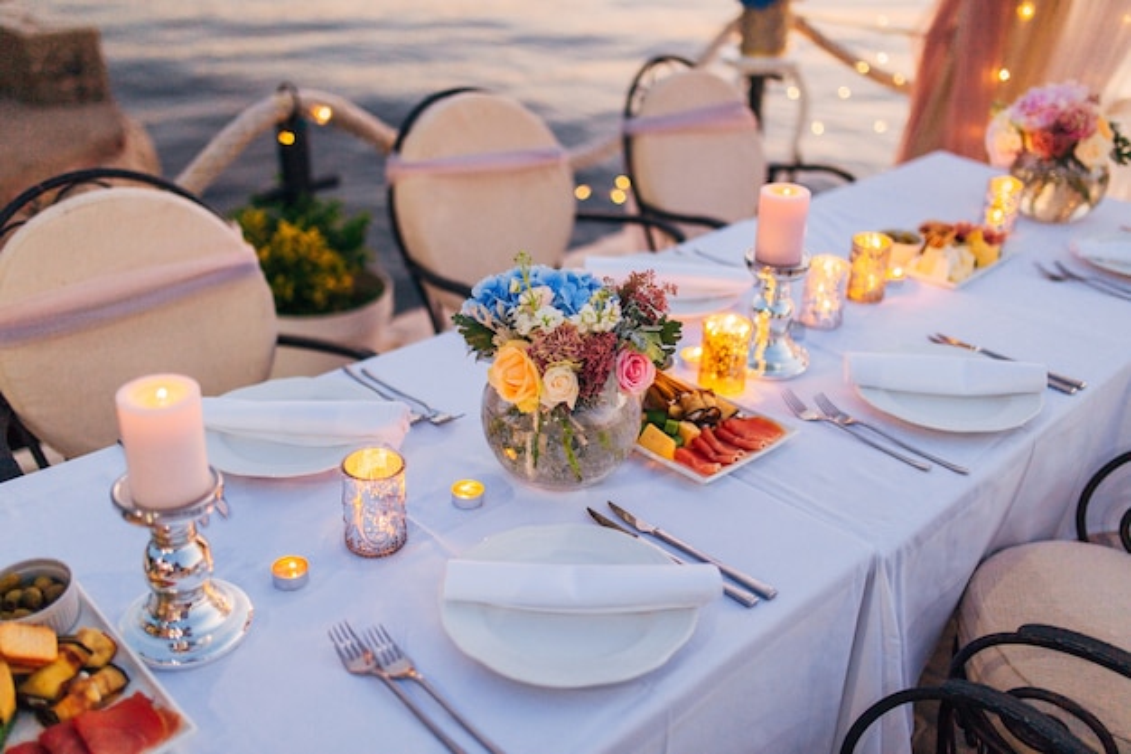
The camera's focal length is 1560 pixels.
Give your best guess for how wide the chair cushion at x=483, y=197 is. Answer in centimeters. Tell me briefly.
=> For the chair cushion at x=483, y=197, the width is 31cm.
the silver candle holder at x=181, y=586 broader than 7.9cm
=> yes
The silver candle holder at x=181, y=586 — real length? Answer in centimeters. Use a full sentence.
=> Based on the photo, the length of the silver candle holder at x=181, y=586 is estimated at 15cm.
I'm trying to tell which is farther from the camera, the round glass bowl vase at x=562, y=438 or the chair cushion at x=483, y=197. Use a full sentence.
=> Of the round glass bowl vase at x=562, y=438 and the chair cushion at x=483, y=197, the one with the larger depth is the chair cushion.
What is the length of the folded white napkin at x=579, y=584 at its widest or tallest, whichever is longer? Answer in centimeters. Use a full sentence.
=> A ruler laid along the folded white napkin at x=579, y=584 would read about 26cm.
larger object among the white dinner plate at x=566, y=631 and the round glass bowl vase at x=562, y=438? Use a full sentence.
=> Going by longest dimension, the larger of the white dinner plate at x=566, y=631 and the round glass bowl vase at x=562, y=438 is the white dinner plate.
